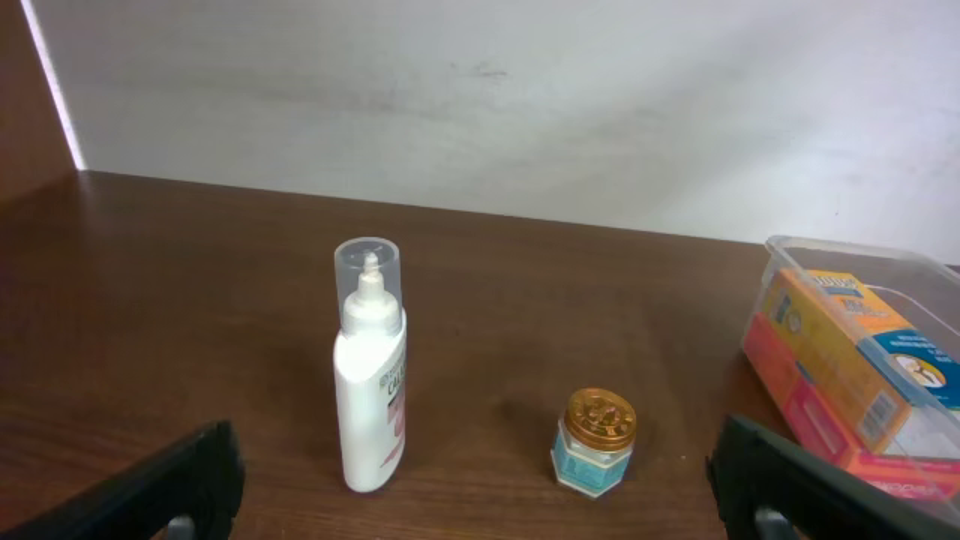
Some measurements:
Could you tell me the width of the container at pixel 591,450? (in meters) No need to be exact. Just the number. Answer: 0.04
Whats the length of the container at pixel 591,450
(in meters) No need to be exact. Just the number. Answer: 0.06
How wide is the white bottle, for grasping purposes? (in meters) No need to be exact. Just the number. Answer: 0.03
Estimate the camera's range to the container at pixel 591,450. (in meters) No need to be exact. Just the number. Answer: 0.26
